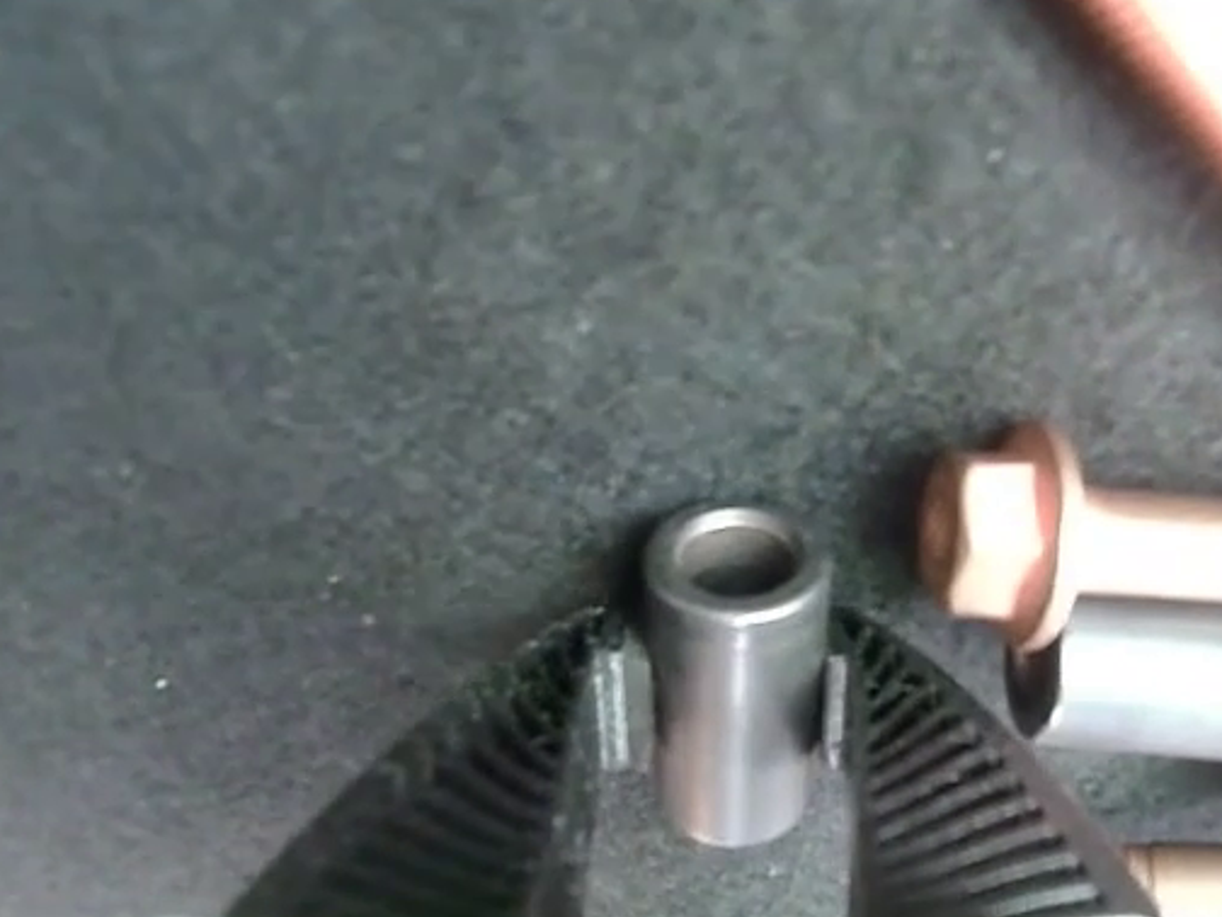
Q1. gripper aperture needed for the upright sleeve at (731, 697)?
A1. I'd estimate 21 mm.

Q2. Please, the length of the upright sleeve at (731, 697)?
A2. It comes to about 39 mm.

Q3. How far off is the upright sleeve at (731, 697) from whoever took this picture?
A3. That's 112 mm.

